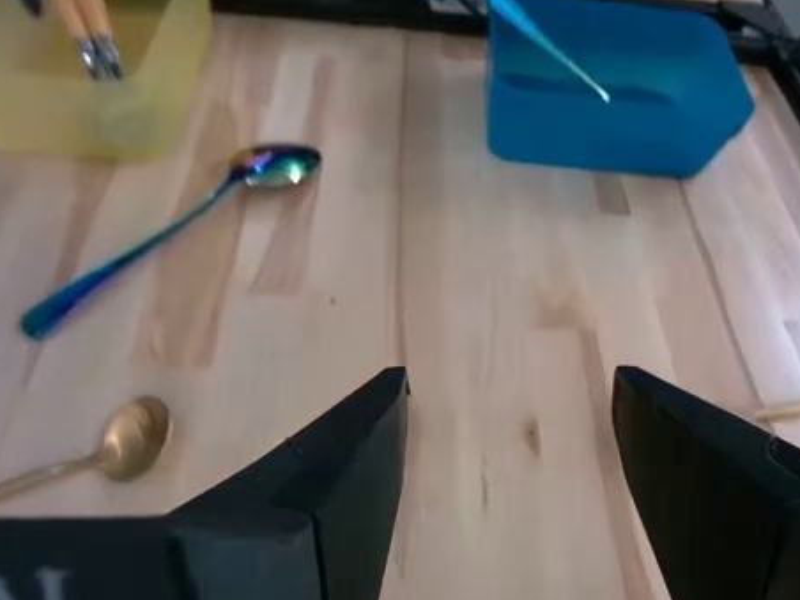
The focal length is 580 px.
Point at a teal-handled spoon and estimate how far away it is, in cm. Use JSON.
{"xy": [273, 163], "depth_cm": 37.3}
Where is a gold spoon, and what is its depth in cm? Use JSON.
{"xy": [137, 432], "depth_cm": 27.2}
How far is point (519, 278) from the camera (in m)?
0.367
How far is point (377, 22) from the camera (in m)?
0.496
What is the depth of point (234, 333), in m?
0.318
